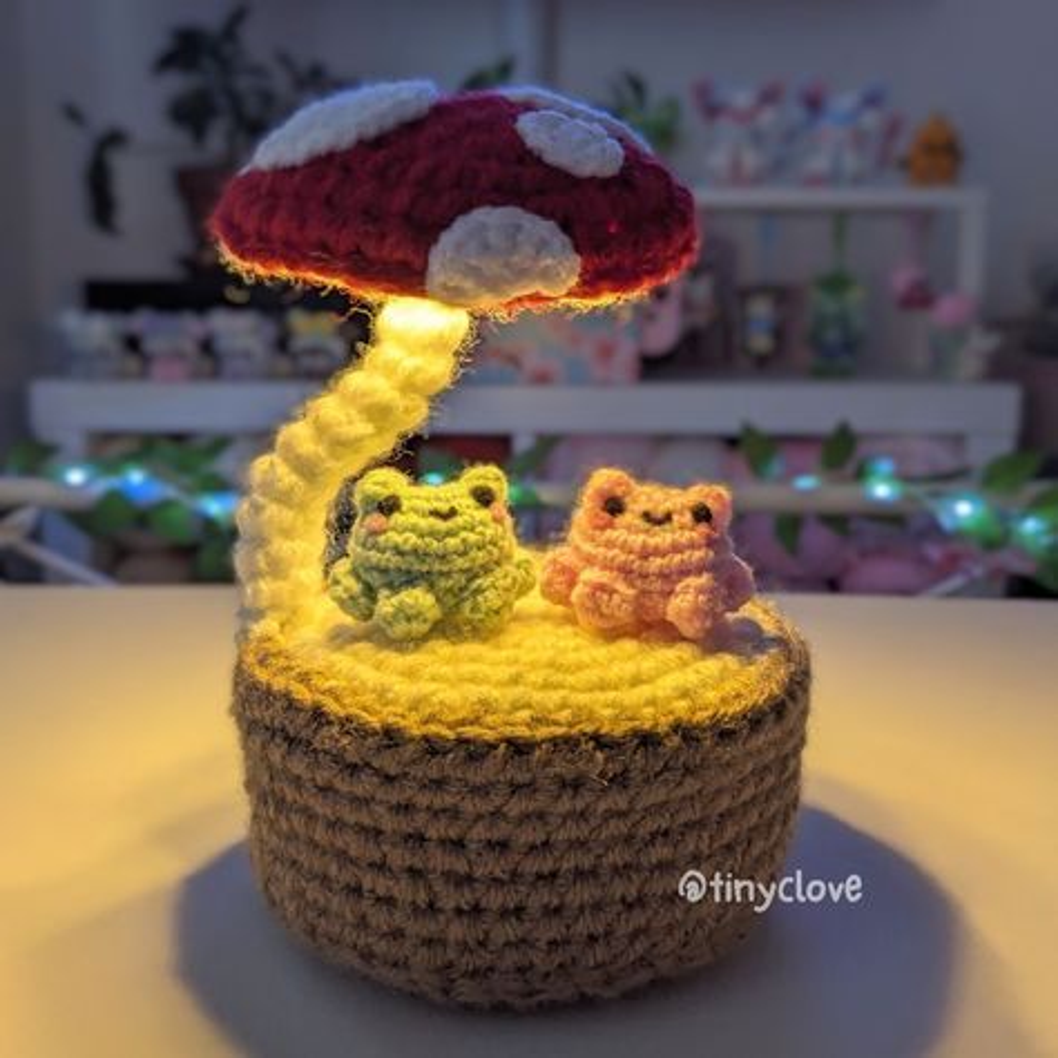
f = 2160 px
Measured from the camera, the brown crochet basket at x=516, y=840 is 17in away.
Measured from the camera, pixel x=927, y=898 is 19in away.
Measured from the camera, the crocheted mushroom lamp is 18in away.
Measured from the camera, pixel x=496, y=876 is 17in away.
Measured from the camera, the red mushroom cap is 17in away.
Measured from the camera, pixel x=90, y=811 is 20in away.
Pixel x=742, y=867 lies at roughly 18in from the camera.
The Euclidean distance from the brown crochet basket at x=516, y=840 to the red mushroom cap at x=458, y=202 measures 5in.
